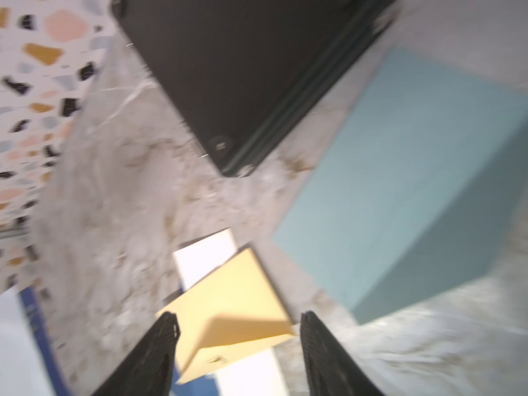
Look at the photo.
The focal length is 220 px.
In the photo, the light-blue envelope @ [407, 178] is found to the right of the gripper.
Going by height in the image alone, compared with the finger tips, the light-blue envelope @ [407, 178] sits higher.
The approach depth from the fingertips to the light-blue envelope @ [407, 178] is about 12.5 centimeters.
